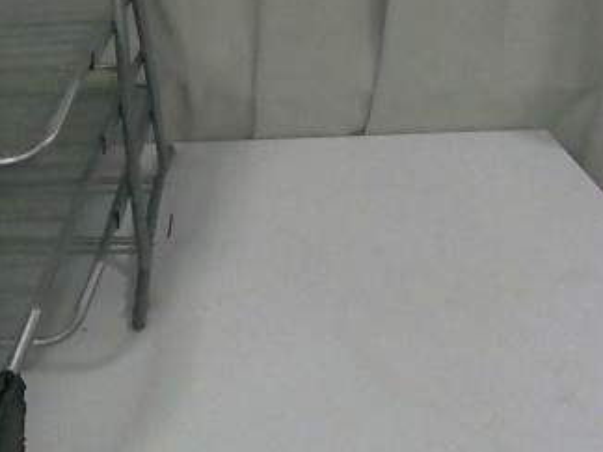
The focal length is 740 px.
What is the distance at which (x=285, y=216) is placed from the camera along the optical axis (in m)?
0.633

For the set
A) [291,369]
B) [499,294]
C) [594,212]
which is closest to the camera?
[291,369]

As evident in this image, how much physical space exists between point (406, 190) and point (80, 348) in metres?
0.327

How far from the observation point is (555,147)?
0.753 m

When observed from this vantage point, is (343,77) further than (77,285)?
Yes

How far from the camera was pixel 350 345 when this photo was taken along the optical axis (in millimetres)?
503

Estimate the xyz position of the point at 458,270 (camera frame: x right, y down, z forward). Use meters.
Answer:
(0.118, 0.034, 0.577)

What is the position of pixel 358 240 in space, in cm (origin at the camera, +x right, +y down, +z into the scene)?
(4.5, 1.2, 60.7)

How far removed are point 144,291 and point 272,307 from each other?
0.093 meters

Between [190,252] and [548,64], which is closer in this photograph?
[190,252]

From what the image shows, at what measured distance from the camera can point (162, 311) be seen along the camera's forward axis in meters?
0.524

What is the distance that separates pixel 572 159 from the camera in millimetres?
733

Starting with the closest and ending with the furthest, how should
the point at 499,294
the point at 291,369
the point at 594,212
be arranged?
the point at 291,369, the point at 499,294, the point at 594,212

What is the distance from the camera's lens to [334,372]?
0.480m

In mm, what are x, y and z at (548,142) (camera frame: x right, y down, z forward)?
(245, -84, 760)

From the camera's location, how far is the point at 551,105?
2.497ft

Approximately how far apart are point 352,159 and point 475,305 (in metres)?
0.230

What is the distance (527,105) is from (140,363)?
480 millimetres

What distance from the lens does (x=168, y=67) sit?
2.294ft

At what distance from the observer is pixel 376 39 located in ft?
2.314

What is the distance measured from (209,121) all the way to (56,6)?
18.6 cm

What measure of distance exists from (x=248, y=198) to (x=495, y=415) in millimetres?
295

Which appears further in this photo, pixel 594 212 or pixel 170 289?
pixel 594 212
